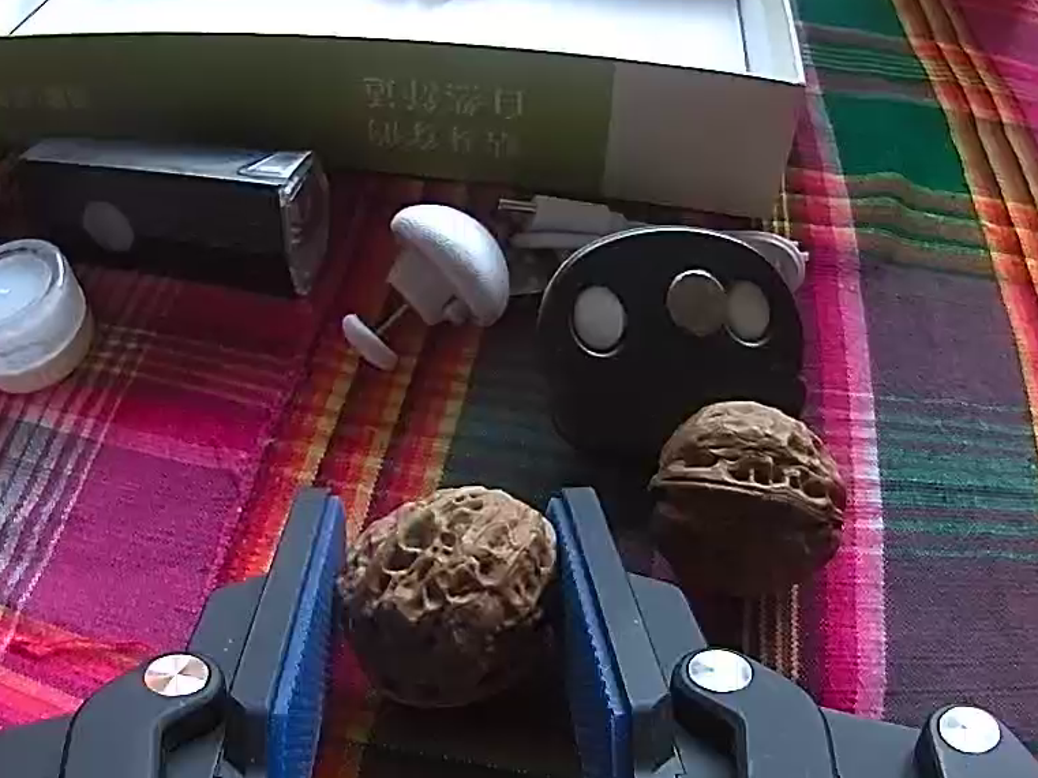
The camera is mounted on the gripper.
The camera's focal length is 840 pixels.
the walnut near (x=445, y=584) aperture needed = 2.9 cm.
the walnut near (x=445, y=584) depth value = 9.7 cm.
